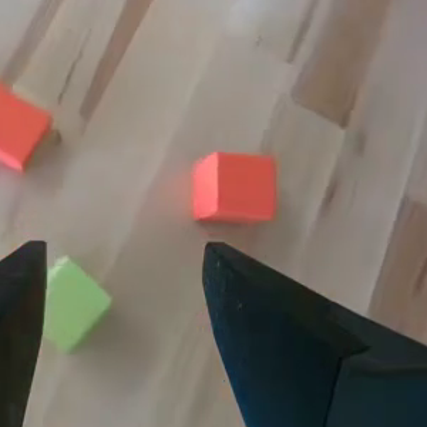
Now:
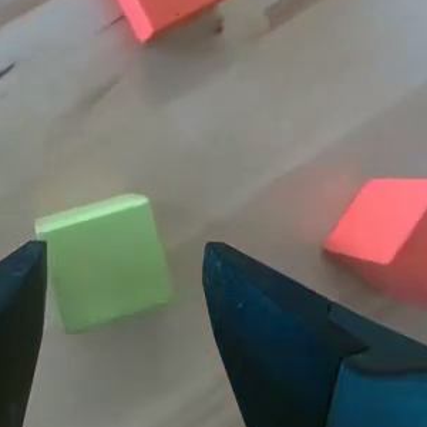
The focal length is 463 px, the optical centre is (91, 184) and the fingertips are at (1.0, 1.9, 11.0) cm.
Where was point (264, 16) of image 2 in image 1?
[80, 116]
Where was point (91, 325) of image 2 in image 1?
[77, 340]
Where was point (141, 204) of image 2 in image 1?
[66, 261]
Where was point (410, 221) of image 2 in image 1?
[215, 181]
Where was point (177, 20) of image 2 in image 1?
[31, 149]
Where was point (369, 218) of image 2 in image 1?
[203, 189]
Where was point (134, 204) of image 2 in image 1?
[62, 263]
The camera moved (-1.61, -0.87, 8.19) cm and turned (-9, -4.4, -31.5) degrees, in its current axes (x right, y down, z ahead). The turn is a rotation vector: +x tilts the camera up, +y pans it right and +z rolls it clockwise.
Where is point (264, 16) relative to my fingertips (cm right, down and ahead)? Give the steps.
Match in image 1: (80, 116)
Lens distortion: small
With the camera's turn undone = (80, 116) rotated by (9, 4.4, 31.5) degrees = (173, 57)
Shift in x = 173 − 264 = -91 px
Pixels from centre = 173 − 91 = 82 px
Depth = (focal length × move right − pixels from centre × move ahead) / shift = (463 × (-1.61) − 82 × 8.19) / (-91) = (-745.43 − 671.58) / (-91) = -1417.01 / (-91) = 15.6 cm
Right of the camera = (x − centre x) × depth / focal length = (264 − 91) × 15.6 / 463 = 5.8 cm
Down from the camera = (y − centre y) × depth / focal length = (16 − 184) × 15.6 / 463 = -5.7 cm
Offset = (right, down, depth) − fingertips = (5.8, -5.7, 15.6) − (1.0, 1.9, 11.0) = (4.8, -7.6, 4.6) cm
If I closed now, would that point be between the fingertips? no
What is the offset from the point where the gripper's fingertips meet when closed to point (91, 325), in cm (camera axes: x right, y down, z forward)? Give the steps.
Match in image 1: (77, 340)
Lens distortion: small
With the camera's turn undone = (77, 340) rotated by (9, 4.4, 31.5) degrees = (54, 246)
Shift in y = 246 − 325 = -79 px
Pixels from centre = 246 − 184 = 62 px
Depth = (focal length × move down − pixels from centre × move ahead) / shift = (463 × (-0.87) − 62 × 8.19) / (-79) = (-402.81 − 507.78) / (-79) = -910.59 / (-79) = 11.5 cm
Right of the camera = (x − centre x) × depth / focal length = (91 − 91) × 11.5 / 463 = 0.0 cm
Down from the camera = (y − centre y) × depth / focal length = (325 − 184) × 11.5 / 463 = 3.5 cm
Offset = (right, down, depth) − fingertips = (0.0, 3.5, 11.5) − (1.0, 1.9, 11.0) = (-1.0, 1.6, 0.5) cm
If I closed now, would that point be between the fingertips? maybe
